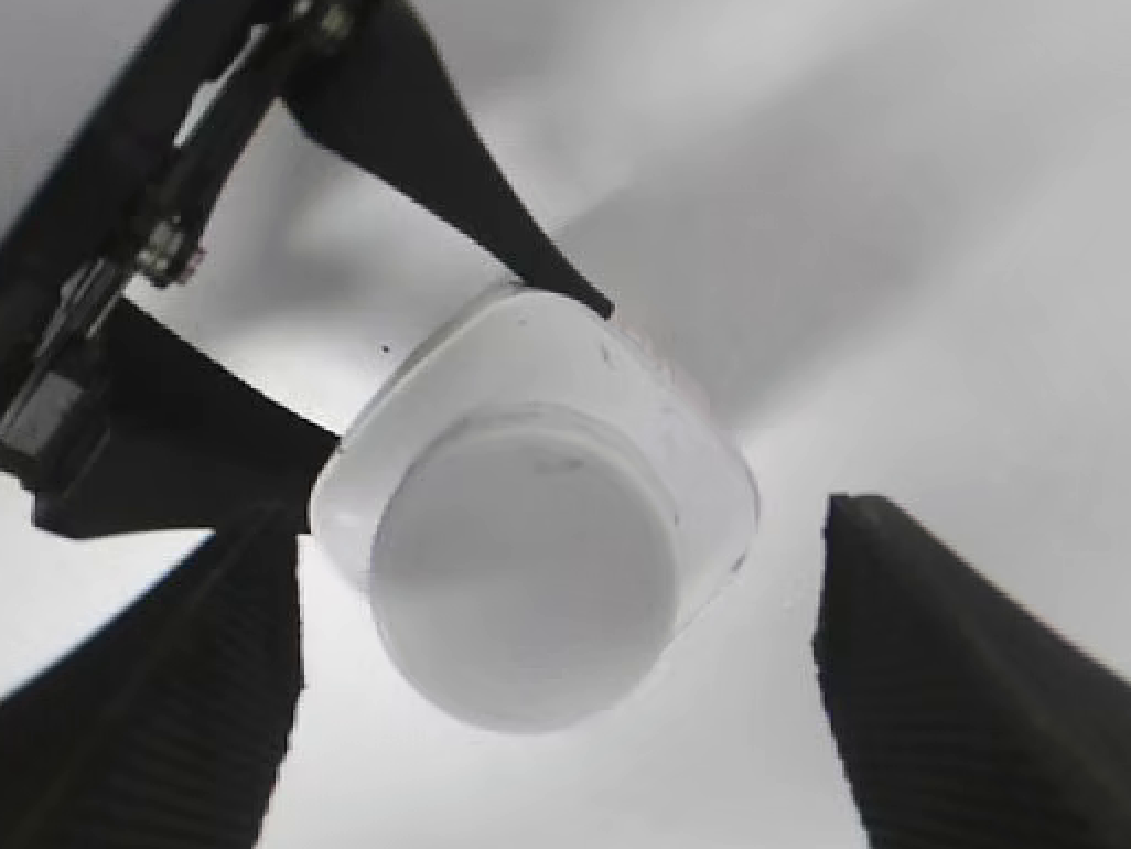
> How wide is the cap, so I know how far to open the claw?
I'd estimate 3.8 cm.
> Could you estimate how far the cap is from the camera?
It's 13.6 cm away.
